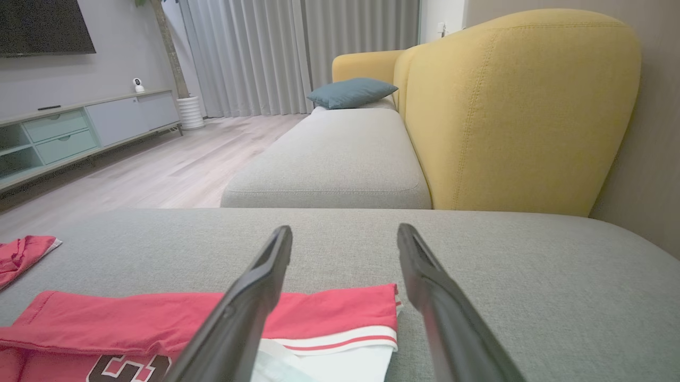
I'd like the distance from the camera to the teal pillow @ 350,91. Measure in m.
Its depth is about 1.649 m.
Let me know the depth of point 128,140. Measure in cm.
Looks like 230.1 cm.
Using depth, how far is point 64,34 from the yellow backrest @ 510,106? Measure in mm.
Around 3165 mm, point to point.
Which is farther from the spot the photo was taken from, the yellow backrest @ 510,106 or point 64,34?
Point 64,34 is the more distant one.
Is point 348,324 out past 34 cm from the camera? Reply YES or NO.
NO
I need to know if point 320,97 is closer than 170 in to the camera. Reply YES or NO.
YES
